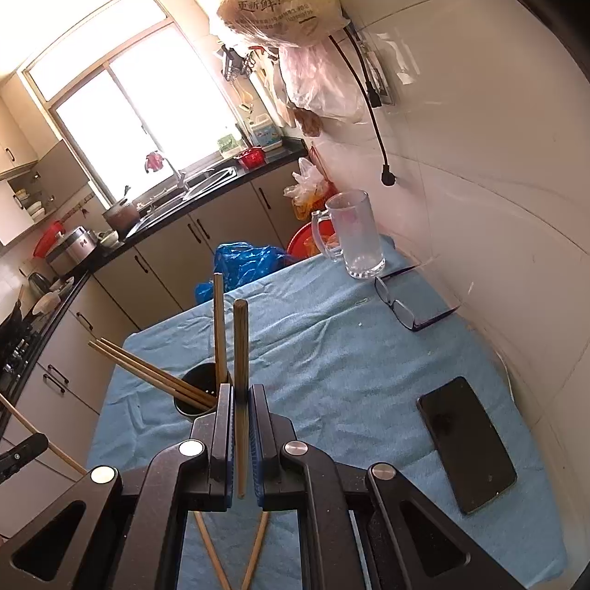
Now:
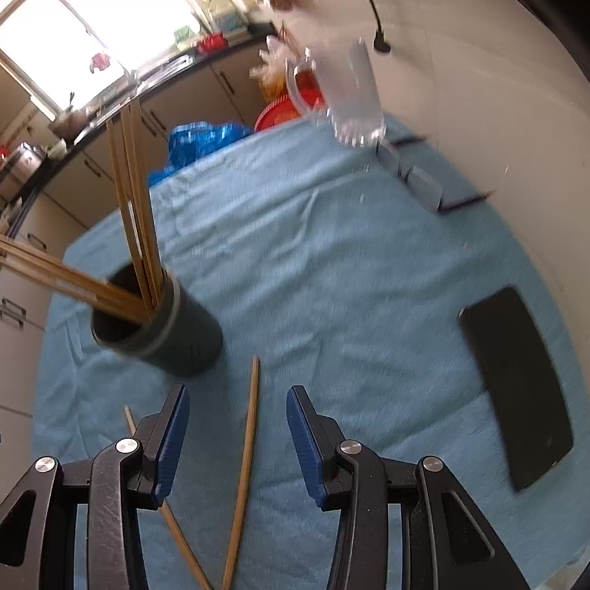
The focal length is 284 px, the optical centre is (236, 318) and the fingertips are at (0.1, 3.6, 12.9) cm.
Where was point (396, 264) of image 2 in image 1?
[377, 370]
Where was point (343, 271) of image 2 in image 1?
[341, 377]
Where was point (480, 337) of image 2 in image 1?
[431, 413]
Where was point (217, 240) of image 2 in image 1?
[257, 353]
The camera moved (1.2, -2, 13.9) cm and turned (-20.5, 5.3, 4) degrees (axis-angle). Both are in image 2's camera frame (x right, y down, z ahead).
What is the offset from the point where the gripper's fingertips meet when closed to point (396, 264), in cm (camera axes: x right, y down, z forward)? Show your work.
In image 1: (377, 370)
Lens distortion: large, but it has little effect on this depth
With the camera's turn undone = (377, 370) rotated by (20.5, -5.3, -4) degrees = (346, 258)
Shift in x = 346 - 396 = -50 px
Pixels from centre = 346 - 236 = 110 px
Depth = (focal length · move right - pixels from centre · move ahead) / shift = (284 · 1.2 - 110 · 13.9) / (-50) = (340.8 - 1529) / (-50) = -1188.2 / (-50) = 23.8 cm
Right of the camera ≈ 15.3 cm
Down from the camera ≈ -5.2 cm
Offset = (right, down, depth) - fingertips = (15.3, -5.2, 23.8) - (0.1, 3.6, 12.9) = (15.2, -8.8, 10.9) cm
Would closing now pinch that exact spot? no
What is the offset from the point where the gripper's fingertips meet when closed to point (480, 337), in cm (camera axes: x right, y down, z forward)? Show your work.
In image 1: (431, 413)
Lens distortion: too large to triangulate
Depth ≈ 16.3 cm
Right of the camera ≈ 19.4 cm
Down from the camera ≈ 1.5 cm
Offset = (right, down, depth) - fingertips = (19.4, 1.5, 16.3) - (0.1, 3.6, 12.9) = (19.3, -2.1, 3.4) cm
Would closing now pinch that exact spot? no
